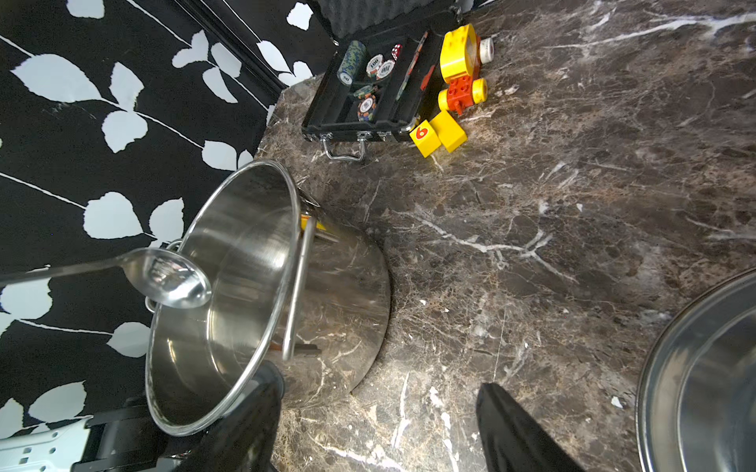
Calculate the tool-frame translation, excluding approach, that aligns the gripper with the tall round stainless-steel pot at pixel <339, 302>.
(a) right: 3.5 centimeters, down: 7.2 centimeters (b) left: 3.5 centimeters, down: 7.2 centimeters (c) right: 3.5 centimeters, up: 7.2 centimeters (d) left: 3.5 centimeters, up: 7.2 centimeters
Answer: (b)
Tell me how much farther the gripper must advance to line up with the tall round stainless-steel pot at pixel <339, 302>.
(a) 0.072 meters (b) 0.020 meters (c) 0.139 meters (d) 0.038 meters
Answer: (c)
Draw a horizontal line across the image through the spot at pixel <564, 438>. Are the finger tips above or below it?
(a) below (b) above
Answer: (b)
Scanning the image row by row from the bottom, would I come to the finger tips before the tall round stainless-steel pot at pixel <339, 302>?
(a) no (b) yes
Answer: (b)
